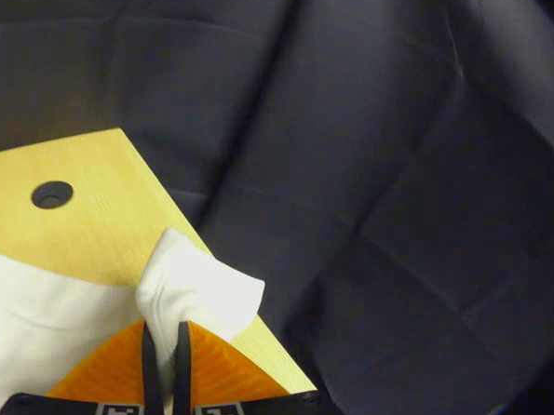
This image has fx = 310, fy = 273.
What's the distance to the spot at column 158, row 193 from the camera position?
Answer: The depth is 344 millimetres.
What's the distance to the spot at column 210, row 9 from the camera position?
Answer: The depth is 335 millimetres.
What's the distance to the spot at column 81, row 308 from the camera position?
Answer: The depth is 192 millimetres.
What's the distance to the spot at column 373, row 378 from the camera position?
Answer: The depth is 589 millimetres.
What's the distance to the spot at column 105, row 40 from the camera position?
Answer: The depth is 275 millimetres.
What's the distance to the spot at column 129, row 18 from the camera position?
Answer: The depth is 272 millimetres.
